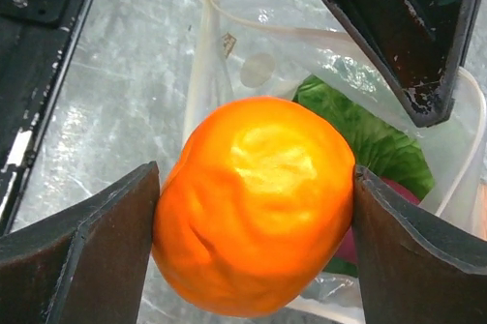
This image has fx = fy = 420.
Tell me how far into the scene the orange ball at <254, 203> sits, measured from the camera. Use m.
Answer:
Roughly 0.120 m.
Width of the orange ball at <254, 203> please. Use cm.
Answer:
Roughly 5.7 cm.
